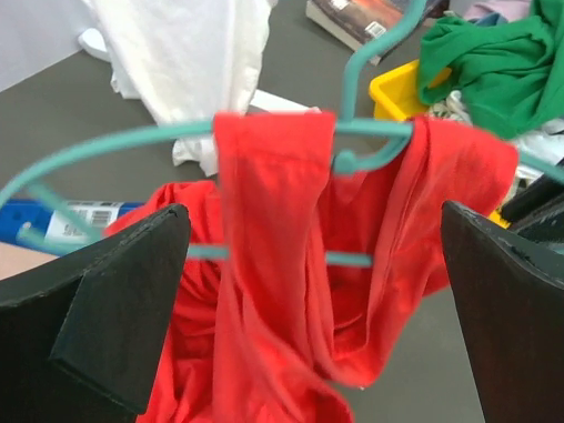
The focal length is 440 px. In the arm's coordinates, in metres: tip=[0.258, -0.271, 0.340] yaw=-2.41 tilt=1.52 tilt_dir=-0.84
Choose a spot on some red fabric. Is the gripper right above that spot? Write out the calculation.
Red fabric: at (271, 323)
Going straight down, the gripper lands at: (302, 328)
Offset right in the image ≈ -0.019 m
Offset up in the image ≈ 0.006 m
Image right, in the arm's axes = (cos(yaw), sin(yaw)) = (cos(-2.41), sin(-2.41)) = (-0.744, -0.668)
Image up, in the arm's axes = (-sin(yaw), cos(yaw)) = (0.668, -0.744)
Move = offset right · image right + offset up · image up = -0.019 · (-0.744, -0.668) + 0.006 · (0.668, -0.744) = (0.018, 0.008) m
New position = tip + move = (0.258, -0.271) + (0.018, 0.008) = (0.276, -0.263) m
Distance to move = √(0.018² + 0.008²) = 0.01970 m
Lined up (within 0.02 m)? 0.01970 < 0.02, so yes
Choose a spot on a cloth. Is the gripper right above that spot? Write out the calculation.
Cloth: at (524, 72)
Going straight down, the gripper lands at: (302, 328)
Offset right in the image ≈ 0.251 m
Offset up in the image ≈ 0.307 m
Image right, in the arm's axes = (cos(yaw), sin(yaw)) = (cos(-2.41), sin(-2.41)) = (-0.744, -0.668)
Image up, in the arm's axes = (-sin(yaw), cos(yaw)) = (0.668, -0.744)
Move = offset right · image right + offset up · image up = 0.251 · (-0.744, -0.668) + 0.307 · (0.668, -0.744) = (0.018, -0.396) m
New position = tip + move = (0.258, -0.271) + (0.018, -0.396) = (0.276, -0.667) m
Distance to move = √(0.018² + (-0.396)²) = 0.396 m
Lined up (within 0.02 m)? 0.396 ≥ 0.02, so no
